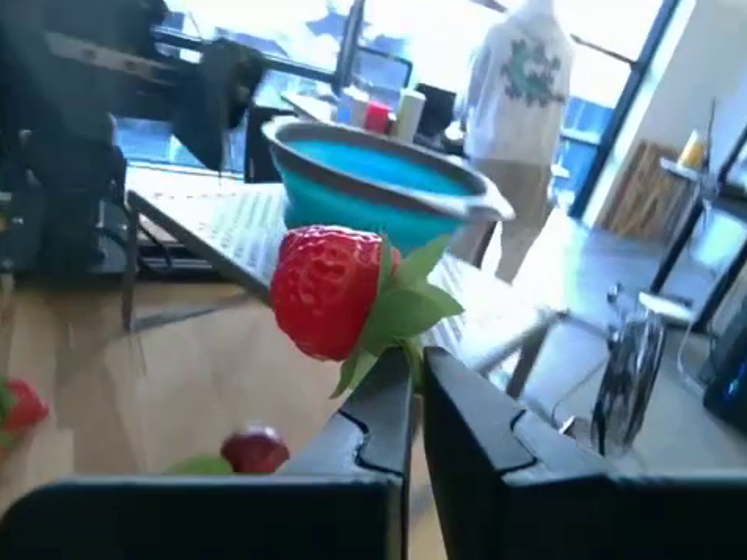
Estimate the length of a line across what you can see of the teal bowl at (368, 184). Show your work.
True span: about 16.7 cm
Opposite edges: (278, 168), (504, 219)
Span in the image = sqrt((504 - 278)^2 + (219 - 168)^2) = 232 px
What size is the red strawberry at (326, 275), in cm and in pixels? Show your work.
True span: about 2.9 cm
Opposite edges: (311, 356), (335, 228)
Span in the image = sqrt((335 - 311)^2 + (356 - 228)^2) = 130 px
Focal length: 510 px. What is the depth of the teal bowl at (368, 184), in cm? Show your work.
Depth = focal length * true span / span in the image = 510 * 16.7 / 232 = 36.7 cm
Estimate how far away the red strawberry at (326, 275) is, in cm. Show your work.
Depth = focal length * true span / span in the image = 510 * 2.9 / 130 = 11.4 cm
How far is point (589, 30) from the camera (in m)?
4.183
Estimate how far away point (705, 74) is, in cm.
440.2
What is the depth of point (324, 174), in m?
0.342
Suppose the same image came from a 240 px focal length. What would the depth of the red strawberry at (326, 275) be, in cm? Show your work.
Depth = focal length * true span / span in the image = 240 * 2.9 / 130 = 5.4 cm
